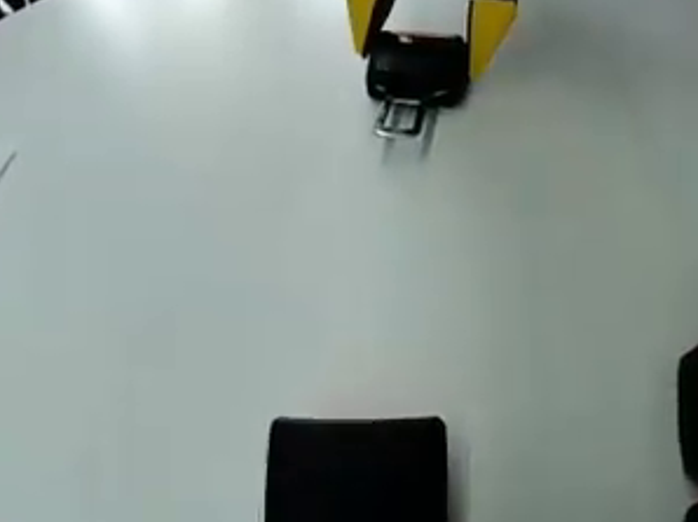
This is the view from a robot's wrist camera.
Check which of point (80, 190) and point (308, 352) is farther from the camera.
point (80, 190)
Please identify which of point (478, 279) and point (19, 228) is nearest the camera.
point (478, 279)
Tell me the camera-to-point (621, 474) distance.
0.140 m
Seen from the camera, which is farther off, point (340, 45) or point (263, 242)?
point (340, 45)
